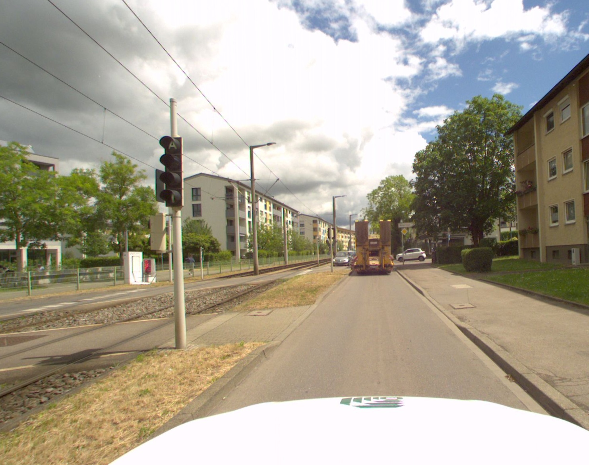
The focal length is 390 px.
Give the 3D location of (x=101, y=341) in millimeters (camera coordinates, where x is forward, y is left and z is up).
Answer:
(7637, 3344, -1958)

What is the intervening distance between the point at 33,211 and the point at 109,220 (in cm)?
808

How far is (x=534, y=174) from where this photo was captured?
25.1m

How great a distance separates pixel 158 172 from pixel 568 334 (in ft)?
21.7

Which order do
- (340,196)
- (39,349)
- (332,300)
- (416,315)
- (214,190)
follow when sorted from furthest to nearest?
(214,190)
(340,196)
(332,300)
(416,315)
(39,349)

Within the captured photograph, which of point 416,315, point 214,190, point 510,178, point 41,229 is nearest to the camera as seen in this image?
point 416,315

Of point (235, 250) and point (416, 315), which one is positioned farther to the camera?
point (235, 250)

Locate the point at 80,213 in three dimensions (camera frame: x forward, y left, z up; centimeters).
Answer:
(2447, 1164, 97)

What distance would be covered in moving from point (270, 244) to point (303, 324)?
52181mm

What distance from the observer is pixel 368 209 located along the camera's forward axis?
59323 millimetres

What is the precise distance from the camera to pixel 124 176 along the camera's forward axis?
105 feet

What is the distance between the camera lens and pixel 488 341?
208 inches

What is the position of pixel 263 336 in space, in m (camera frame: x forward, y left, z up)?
(7.07, 0.49, -1.86)

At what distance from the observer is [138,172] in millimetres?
33147

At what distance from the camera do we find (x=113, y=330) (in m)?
8.68

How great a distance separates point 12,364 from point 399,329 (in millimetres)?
6042

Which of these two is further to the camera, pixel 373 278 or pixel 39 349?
pixel 373 278

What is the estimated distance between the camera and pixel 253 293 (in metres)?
15.6

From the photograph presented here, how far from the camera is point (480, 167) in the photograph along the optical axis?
28.0m

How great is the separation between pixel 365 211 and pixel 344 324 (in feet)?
178

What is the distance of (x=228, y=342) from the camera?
20.8ft

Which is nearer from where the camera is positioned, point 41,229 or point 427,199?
point 41,229

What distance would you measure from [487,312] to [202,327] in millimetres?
6170
